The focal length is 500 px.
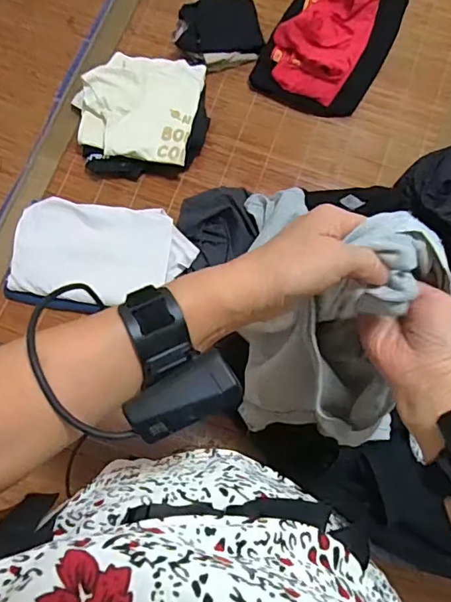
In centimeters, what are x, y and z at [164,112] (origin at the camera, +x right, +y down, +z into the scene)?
(-11.2, -34.7, 92.6)

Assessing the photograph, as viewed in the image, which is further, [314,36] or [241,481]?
[314,36]

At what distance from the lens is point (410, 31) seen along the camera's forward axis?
1062mm

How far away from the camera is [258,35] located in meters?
1.041

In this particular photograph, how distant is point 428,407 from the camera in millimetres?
386

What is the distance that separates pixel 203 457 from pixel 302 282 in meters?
0.189

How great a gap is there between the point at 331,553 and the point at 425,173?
76.8 cm

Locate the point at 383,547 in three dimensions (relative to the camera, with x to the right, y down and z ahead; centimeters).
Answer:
(25.2, 39.4, 79.3)

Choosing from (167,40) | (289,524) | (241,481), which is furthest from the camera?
(167,40)

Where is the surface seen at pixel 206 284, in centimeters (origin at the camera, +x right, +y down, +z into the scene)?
(-1.3, -1.1, 32.8)

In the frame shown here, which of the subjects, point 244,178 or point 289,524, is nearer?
point 289,524

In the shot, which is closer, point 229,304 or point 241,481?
point 229,304

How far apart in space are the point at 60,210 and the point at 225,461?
0.625m

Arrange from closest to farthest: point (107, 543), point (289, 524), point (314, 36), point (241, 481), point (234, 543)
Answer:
point (107, 543) < point (234, 543) < point (289, 524) < point (241, 481) < point (314, 36)

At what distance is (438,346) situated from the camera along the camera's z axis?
387mm

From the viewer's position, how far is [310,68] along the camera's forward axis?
38.05 inches

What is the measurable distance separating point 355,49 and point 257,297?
2.809ft

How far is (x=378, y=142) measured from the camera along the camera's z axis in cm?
99.8

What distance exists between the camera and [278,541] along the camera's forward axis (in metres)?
0.294

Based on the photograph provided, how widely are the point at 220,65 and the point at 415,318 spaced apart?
794 mm

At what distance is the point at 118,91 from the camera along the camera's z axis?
0.936 meters

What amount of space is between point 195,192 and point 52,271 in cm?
30.3

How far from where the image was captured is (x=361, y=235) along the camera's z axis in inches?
14.06
